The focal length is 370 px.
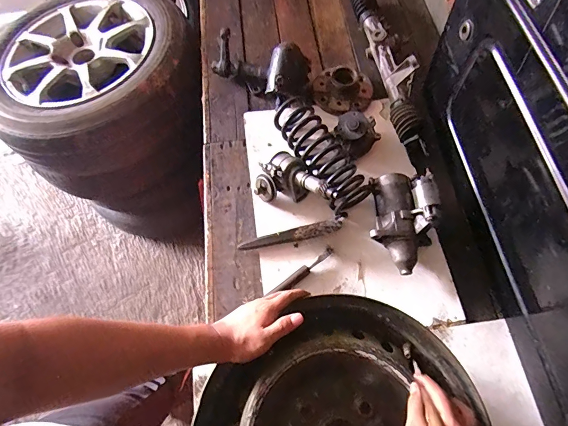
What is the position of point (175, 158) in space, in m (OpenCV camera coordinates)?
(-0.306, -0.154, 1.041)

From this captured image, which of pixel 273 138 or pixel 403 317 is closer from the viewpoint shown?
pixel 403 317

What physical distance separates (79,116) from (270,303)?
678mm

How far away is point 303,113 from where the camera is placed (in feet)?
2.550

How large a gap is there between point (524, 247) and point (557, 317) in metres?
0.134

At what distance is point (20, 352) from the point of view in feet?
1.043

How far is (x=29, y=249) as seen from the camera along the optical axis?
4.688ft

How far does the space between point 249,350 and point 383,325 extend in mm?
202

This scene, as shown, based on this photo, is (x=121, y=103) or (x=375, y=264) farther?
(x=121, y=103)

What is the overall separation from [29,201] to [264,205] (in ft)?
4.106

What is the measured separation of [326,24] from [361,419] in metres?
0.920

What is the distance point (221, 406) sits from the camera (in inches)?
19.38

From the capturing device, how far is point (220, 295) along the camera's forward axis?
70.1cm

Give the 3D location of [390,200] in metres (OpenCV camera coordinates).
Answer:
(0.201, -0.023, 0.693)

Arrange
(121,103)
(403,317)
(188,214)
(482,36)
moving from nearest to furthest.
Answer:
(403,317) → (482,36) → (121,103) → (188,214)

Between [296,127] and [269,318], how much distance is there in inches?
16.96

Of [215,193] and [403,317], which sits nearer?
[403,317]

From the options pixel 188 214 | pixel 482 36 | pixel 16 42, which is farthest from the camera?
pixel 188 214

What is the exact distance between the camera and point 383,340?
538mm

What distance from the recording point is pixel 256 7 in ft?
3.333

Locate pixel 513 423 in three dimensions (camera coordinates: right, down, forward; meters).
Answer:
(0.372, 0.341, 0.597)

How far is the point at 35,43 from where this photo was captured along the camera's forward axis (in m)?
1.005

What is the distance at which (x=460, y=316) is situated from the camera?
675 millimetres
